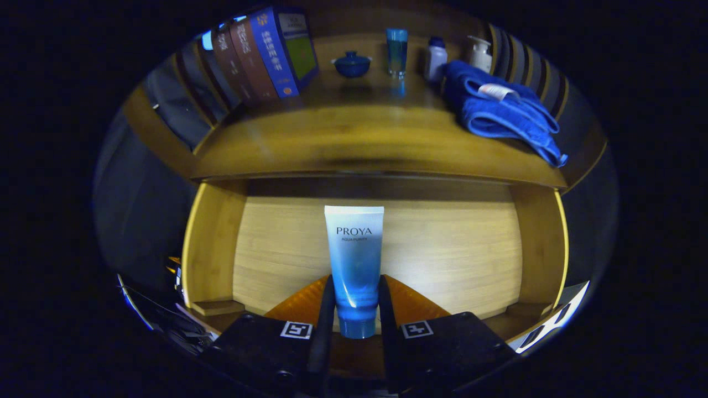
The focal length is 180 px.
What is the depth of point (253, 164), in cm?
16.4
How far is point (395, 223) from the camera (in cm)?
24.8
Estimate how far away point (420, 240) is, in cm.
23.5
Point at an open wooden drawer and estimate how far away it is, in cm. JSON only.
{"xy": [210, 249], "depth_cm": 18.9}
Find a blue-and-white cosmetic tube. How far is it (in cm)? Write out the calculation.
Pixel: (354, 260)
Endpoints: (330, 272), (380, 272)
Span in the image = 380 - 330 = 50 px
Actual span ≈ 3.6 cm
Depth = focal length · actual span / span in the image = 180 · 3.6 / 50 = 13.0 cm
